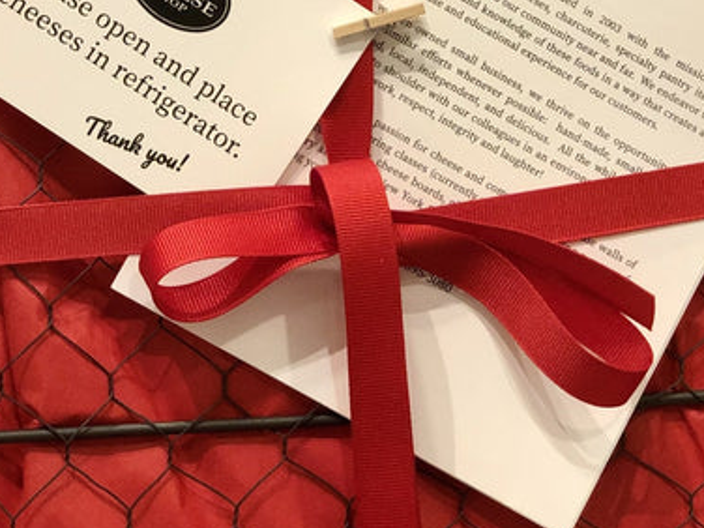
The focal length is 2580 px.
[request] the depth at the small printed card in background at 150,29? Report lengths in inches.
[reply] about 28.3in
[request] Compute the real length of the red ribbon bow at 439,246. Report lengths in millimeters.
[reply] about 137mm
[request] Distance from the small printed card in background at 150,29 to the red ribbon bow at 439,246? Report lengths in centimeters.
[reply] about 10.0cm
